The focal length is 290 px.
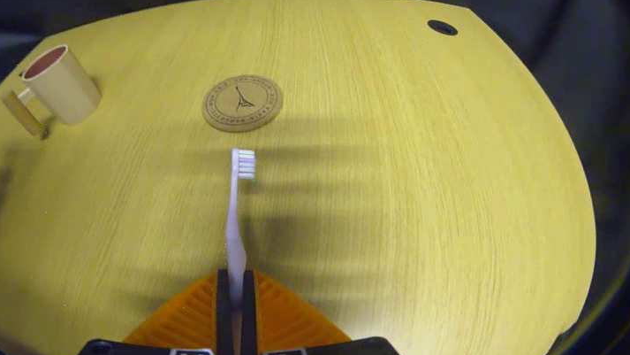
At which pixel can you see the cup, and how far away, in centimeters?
(61, 84), 22.1 centimeters

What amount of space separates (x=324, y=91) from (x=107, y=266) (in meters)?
0.326

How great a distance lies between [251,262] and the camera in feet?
0.750

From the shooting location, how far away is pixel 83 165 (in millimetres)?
257

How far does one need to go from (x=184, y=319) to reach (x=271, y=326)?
0.035 m

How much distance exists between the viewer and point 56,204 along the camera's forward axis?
0.228 metres

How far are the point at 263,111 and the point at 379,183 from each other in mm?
153

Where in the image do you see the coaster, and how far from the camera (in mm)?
[242,103], 312 mm

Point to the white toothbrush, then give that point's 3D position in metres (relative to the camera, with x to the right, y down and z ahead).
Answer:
(236, 253), at (-0.041, 0.049, 0.148)

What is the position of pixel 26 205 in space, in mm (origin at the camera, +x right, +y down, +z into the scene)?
(-353, 56, 218)

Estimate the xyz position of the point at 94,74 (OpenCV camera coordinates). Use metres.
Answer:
(-0.357, -0.195, 0.337)

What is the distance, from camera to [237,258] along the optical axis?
145 mm

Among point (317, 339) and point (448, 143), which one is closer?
point (317, 339)

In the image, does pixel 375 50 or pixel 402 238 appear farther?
pixel 375 50

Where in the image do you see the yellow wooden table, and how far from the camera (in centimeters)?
[409,180], 27.5 centimeters

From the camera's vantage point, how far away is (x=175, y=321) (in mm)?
88

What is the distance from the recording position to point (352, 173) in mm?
276

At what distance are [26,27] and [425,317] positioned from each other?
101.8 cm

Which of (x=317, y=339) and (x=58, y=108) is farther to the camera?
(x=58, y=108)

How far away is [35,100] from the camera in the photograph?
0.994 feet

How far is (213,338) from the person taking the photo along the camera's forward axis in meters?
0.083
